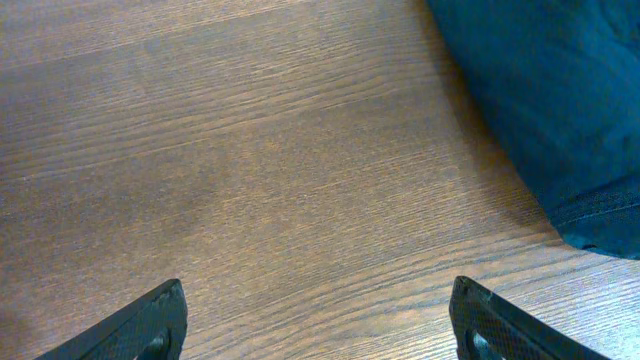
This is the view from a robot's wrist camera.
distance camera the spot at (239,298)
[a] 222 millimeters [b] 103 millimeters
[a]
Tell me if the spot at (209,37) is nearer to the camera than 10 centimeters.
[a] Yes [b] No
[b]
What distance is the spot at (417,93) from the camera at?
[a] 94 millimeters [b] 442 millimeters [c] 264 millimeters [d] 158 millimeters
[c]
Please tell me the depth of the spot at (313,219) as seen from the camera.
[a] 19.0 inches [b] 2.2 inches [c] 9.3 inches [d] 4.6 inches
[c]
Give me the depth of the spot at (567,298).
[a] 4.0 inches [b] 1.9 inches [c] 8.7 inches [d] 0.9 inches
[c]
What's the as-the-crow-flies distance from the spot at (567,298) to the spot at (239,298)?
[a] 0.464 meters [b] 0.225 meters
[b]
